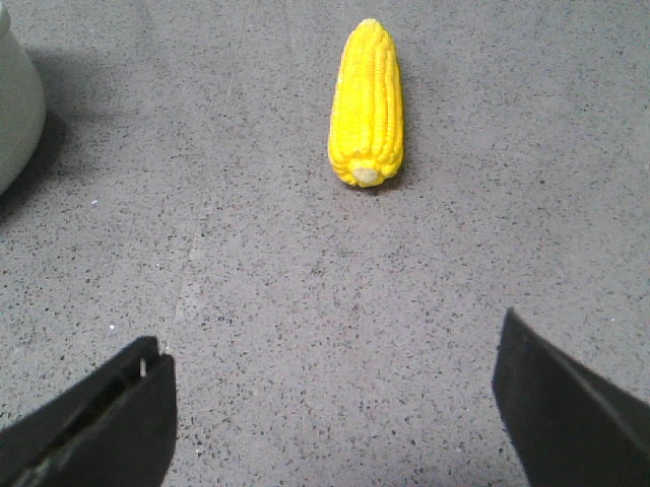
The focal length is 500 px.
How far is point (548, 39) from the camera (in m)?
0.45
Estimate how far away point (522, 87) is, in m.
0.41
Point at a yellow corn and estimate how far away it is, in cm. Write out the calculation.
Location: (367, 124)
Edges: (333, 102), (401, 102)
Size in pixels = 401 − 333 = 68 px
Physical size ≈ 4.8 cm
Depth = focal length × physical size ÷ size in pixels = 500 × 4.8 ÷ 68 = 35.3 cm
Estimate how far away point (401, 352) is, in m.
0.28
